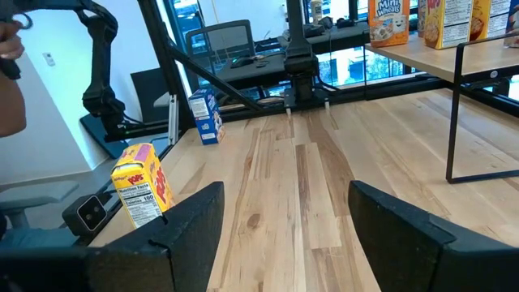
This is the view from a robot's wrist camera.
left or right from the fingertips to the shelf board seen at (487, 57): Right
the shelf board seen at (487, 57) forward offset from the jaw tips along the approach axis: 27 cm
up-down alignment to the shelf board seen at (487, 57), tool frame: 5 cm up
